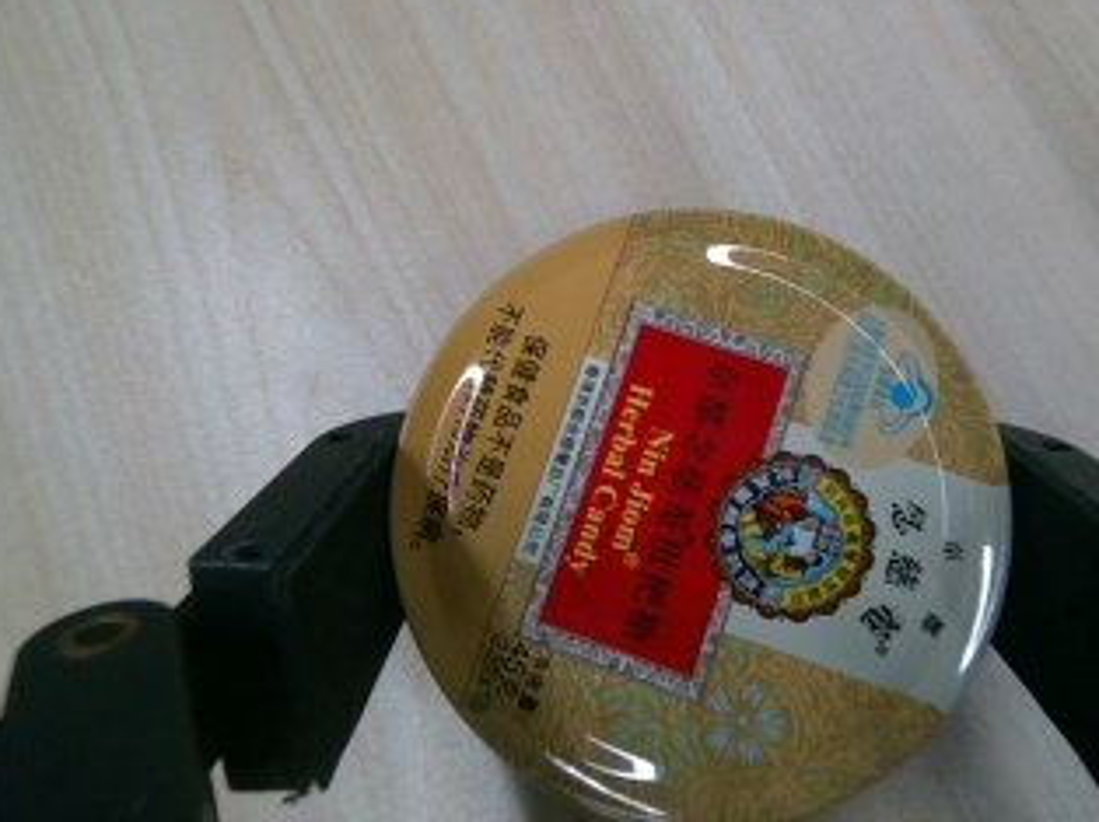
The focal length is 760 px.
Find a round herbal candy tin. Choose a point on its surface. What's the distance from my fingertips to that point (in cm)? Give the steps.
Where the fingertips would meet: pixel (667, 446), depth ≈ 11.2 cm
Round herbal candy tin: pixel (705, 505), depth ≈ 7.2 cm
Ahead = object depth - fingertip depth = 7.2 - 11.2 = -4.0 cm
Right of the fingertips ≈ 0.0 cm
Down from the fingertips ≈ 0.3 cm
Straight-line distance = √(ahead² + right² + down²) = √((-4.0)² + 0.0² + 0.3²) = 4.0 cm
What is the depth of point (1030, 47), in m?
0.119
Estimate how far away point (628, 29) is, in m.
0.124
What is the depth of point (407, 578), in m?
0.073
